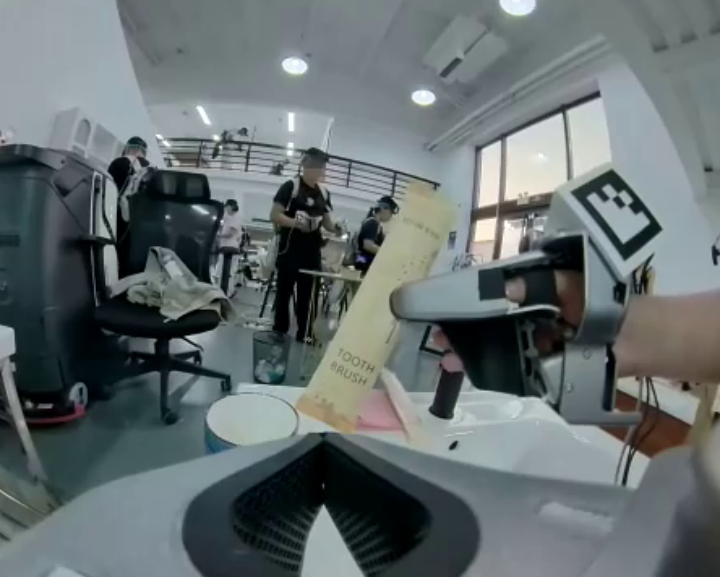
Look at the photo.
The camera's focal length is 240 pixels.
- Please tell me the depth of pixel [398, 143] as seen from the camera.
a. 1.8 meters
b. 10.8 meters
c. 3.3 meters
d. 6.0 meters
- d. 6.0 meters
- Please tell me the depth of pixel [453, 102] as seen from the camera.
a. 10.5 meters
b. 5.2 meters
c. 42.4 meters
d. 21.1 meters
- b. 5.2 meters
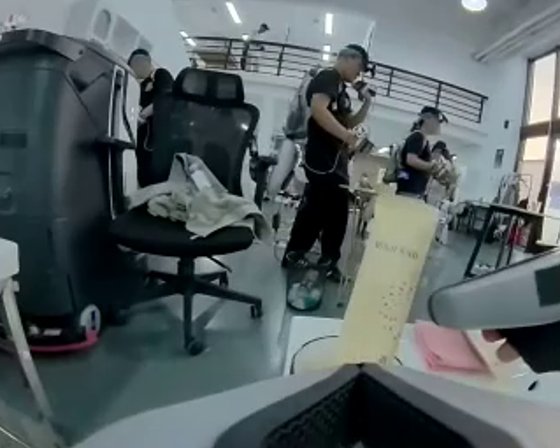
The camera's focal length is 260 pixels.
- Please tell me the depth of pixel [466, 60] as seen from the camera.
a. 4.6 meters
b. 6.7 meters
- a. 4.6 meters
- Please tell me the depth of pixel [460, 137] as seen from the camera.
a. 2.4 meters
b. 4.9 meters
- b. 4.9 meters
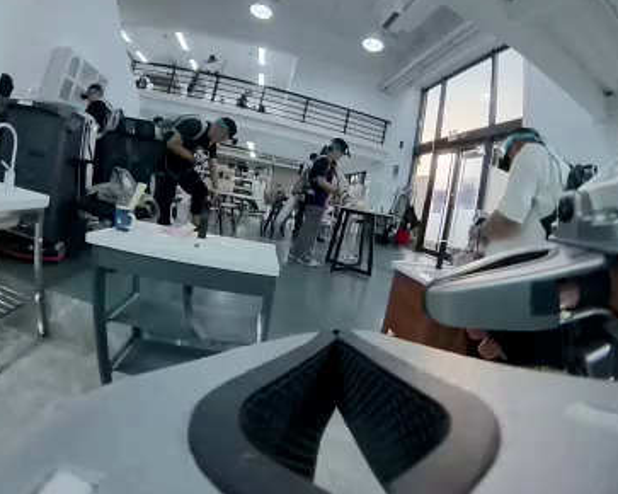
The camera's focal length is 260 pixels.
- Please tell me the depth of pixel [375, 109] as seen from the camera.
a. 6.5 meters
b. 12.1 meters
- a. 6.5 meters
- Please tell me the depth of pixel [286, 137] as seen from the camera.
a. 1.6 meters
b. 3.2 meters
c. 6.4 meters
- c. 6.4 meters
